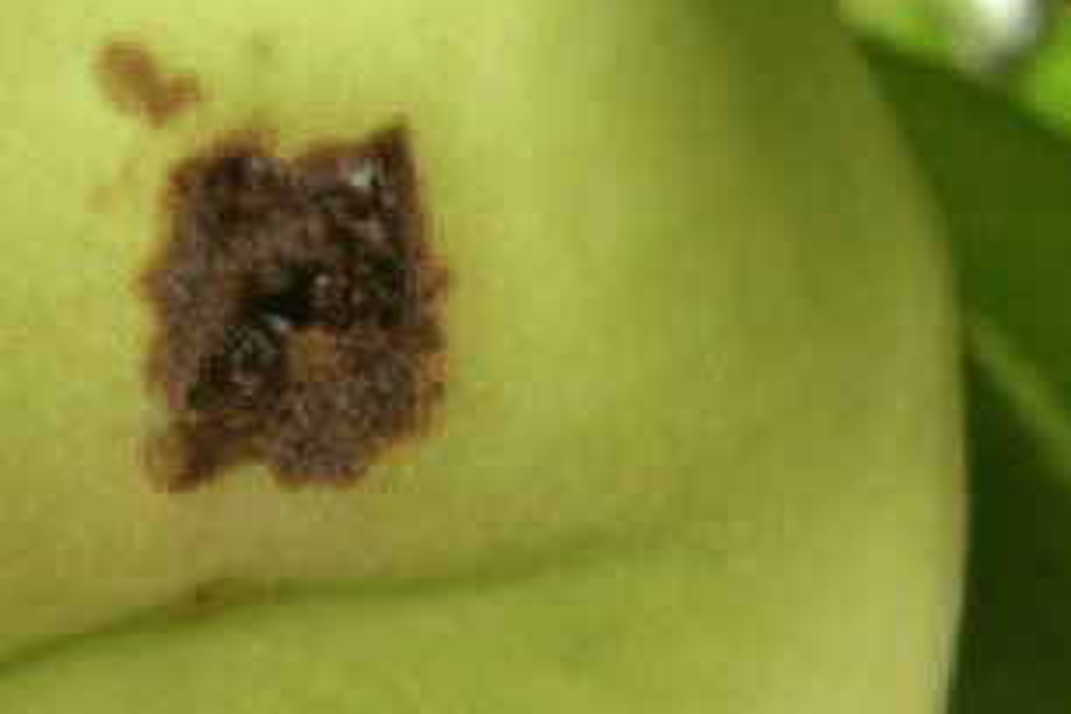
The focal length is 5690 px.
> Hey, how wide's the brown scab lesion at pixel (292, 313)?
1.0 cm
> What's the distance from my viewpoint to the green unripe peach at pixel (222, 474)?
18.7 cm
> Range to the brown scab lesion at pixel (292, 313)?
18.6 cm
